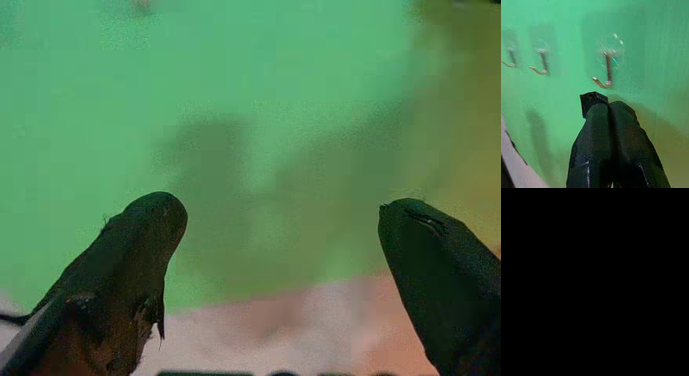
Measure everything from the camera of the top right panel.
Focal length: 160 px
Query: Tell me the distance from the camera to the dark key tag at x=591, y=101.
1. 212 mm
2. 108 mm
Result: 2. 108 mm
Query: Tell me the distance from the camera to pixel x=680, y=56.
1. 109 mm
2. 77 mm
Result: 2. 77 mm
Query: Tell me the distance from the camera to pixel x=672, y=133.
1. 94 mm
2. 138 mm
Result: 1. 94 mm
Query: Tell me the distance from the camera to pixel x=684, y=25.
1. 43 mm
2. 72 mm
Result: 2. 72 mm
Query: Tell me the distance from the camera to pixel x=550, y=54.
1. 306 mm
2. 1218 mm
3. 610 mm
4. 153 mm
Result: 4. 153 mm
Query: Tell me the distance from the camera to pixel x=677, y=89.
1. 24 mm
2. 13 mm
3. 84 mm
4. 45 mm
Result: 3. 84 mm
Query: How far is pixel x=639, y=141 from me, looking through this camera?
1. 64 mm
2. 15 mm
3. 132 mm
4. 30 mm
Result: 1. 64 mm
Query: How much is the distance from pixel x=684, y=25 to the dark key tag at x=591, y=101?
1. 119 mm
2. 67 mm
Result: 2. 67 mm
